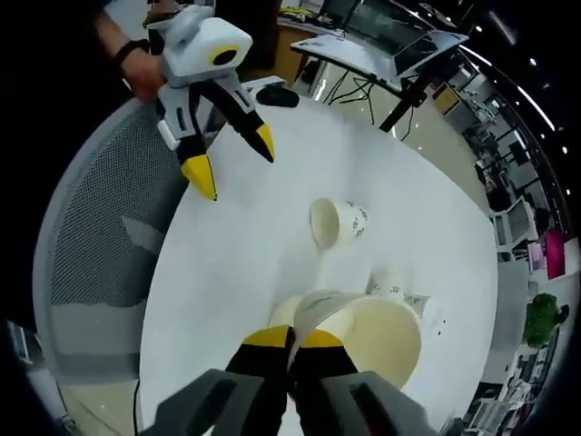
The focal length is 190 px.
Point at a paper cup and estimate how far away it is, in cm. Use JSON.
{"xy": [338, 222], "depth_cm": 25.2}
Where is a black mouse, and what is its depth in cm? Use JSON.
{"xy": [273, 95], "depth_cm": 35.1}
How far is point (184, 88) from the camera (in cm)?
13.0
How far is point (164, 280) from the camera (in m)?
0.23
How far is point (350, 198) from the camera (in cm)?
34.4
